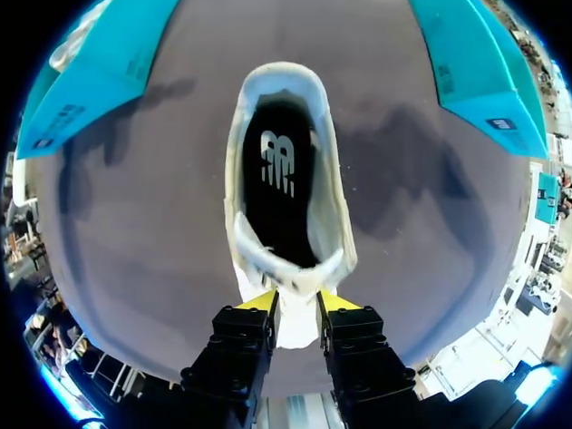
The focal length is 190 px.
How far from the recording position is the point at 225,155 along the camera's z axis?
0.191 metres

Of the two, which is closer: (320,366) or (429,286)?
(429,286)

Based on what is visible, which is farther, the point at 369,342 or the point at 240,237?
the point at 240,237

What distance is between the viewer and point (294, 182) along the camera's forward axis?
165 millimetres

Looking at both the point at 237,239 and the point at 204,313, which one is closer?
the point at 237,239

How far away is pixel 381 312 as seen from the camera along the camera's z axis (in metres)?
0.259

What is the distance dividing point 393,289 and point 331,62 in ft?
1.088

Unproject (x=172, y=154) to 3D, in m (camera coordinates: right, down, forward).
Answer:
(-0.132, -0.070, 0.186)

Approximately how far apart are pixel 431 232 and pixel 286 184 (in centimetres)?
23.7

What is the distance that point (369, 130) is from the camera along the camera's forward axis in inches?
7.50

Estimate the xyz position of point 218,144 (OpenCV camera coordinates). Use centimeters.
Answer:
(-7.3, -7.5, 18.7)

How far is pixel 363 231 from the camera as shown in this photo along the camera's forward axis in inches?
8.68

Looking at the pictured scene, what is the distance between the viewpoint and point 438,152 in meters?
0.199

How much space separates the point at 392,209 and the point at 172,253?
28.9 centimetres

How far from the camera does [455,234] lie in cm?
23.4

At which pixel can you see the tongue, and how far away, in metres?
(297, 330), 0.181 metres

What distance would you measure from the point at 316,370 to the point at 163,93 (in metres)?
0.530

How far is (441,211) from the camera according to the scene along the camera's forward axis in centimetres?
22.1
